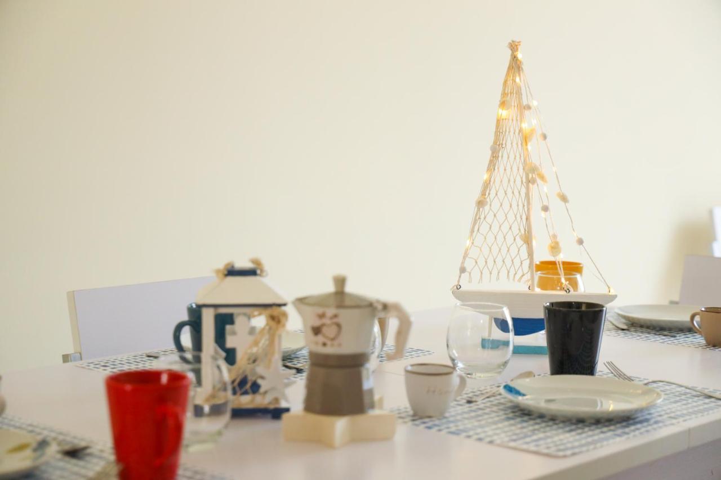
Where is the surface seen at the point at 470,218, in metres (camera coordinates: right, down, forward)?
(0.47, -0.09, 3.62)

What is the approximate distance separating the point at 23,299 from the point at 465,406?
66.6 inches

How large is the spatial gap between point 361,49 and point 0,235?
4.85 feet

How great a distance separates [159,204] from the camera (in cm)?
266

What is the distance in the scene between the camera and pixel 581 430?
3.28ft

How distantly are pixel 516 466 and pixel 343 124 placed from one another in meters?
2.37

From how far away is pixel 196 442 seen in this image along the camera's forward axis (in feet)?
2.98

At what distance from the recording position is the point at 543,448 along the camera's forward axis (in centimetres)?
92

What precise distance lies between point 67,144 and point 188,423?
1743mm

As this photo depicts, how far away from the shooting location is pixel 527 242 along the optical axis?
164cm

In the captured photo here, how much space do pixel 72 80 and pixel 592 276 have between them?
9.06 feet

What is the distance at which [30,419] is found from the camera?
104 cm

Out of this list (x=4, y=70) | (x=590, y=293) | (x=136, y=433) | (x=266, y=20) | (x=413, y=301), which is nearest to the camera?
(x=136, y=433)

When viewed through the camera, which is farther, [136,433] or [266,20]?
[266,20]

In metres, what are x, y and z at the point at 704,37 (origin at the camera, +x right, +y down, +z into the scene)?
(1.90, -1.12, 4.66)

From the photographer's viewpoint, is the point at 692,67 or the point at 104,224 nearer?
the point at 104,224

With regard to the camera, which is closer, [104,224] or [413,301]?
[104,224]

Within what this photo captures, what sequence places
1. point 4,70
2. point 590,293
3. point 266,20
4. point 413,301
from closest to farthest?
point 590,293
point 4,70
point 266,20
point 413,301

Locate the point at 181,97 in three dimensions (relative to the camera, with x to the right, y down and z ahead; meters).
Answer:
(-0.57, -0.45, 2.68)

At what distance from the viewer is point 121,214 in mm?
2576

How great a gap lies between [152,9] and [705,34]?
130 inches

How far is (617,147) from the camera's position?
4.23 meters

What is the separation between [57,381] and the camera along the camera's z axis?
1267mm
